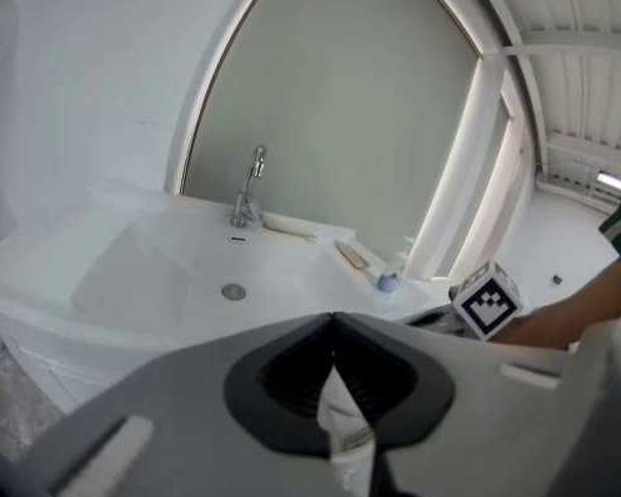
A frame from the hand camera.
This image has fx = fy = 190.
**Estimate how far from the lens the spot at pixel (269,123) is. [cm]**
Looks like 63.6 centimeters.

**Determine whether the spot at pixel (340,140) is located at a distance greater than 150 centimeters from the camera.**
No

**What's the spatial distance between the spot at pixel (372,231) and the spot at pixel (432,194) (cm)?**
It's about 61.2 centimeters.

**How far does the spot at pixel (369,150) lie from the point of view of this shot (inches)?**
Somewhere near 33.4 inches.

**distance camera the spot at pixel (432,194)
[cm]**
It's roughly 120.4 centimeters from the lens.

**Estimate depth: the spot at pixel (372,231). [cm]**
111.9 centimeters from the camera.

